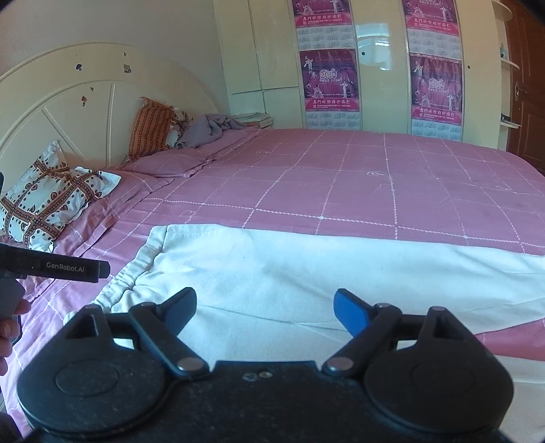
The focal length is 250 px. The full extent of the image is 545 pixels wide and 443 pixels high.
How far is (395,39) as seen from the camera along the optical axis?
1107mm

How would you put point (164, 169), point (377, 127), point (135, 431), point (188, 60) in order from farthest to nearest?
point (377, 127) → point (188, 60) → point (164, 169) → point (135, 431)

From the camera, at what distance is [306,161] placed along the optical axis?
2.714 ft

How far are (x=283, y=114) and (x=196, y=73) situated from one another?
694mm

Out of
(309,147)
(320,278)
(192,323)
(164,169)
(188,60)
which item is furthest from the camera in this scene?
(188,60)

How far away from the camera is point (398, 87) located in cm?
130.2

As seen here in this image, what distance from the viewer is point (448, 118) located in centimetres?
125.8

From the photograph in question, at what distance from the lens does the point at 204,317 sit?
0.331 meters

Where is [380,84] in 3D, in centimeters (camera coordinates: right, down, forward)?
(74.1, -96.4, 133.8)

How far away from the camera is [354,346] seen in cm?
6.5

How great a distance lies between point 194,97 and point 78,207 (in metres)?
1.050

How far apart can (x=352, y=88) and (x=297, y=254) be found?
4.945 feet

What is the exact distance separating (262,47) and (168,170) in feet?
4.220

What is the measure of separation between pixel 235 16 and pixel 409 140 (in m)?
1.500

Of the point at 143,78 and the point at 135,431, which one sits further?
the point at 143,78

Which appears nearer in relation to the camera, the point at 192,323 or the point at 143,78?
the point at 192,323

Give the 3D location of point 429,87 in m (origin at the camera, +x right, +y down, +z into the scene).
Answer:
(1.059, -0.947, 1.203)

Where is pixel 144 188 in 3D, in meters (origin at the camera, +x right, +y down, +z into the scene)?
(-0.394, -0.141, 0.747)

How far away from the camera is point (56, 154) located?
2.203 ft

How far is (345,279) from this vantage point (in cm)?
35.4

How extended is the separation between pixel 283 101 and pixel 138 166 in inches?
47.19

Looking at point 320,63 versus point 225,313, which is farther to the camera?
point 320,63

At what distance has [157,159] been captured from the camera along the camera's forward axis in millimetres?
912
